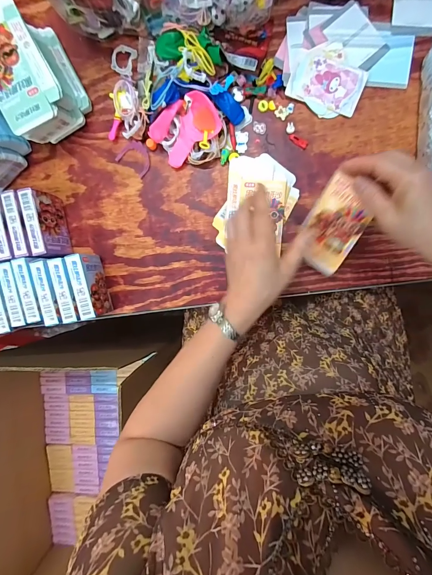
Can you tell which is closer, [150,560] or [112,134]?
[150,560]

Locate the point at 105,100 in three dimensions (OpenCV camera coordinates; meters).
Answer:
(-0.169, -0.291, 0.472)

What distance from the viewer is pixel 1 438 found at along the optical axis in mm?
622

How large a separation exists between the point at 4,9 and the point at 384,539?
653mm

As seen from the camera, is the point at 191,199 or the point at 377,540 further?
the point at 191,199

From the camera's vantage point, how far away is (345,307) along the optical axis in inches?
18.58

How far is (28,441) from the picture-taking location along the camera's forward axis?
2.346 feet

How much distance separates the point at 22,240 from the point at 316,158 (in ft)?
1.436

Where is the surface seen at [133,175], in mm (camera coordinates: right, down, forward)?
(-127, -176, 471)

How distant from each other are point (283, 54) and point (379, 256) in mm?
327

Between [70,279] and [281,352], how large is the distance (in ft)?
1.011

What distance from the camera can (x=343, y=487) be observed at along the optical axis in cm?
19.2

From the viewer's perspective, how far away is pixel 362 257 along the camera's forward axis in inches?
17.16

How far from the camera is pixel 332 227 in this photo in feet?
1.233

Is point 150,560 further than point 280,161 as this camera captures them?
No

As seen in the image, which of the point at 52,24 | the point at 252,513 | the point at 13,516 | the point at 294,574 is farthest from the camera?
the point at 13,516

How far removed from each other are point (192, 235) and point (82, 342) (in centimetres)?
64.0

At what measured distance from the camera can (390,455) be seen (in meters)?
0.208

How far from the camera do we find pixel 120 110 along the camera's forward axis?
17.81 inches

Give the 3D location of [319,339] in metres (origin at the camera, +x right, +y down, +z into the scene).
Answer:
(0.144, 0.072, 0.402)

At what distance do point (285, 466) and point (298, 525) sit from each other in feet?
0.115

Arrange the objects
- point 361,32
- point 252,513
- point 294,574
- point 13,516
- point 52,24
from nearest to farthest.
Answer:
point 294,574
point 252,513
point 361,32
point 52,24
point 13,516

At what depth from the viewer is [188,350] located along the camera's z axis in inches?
14.14
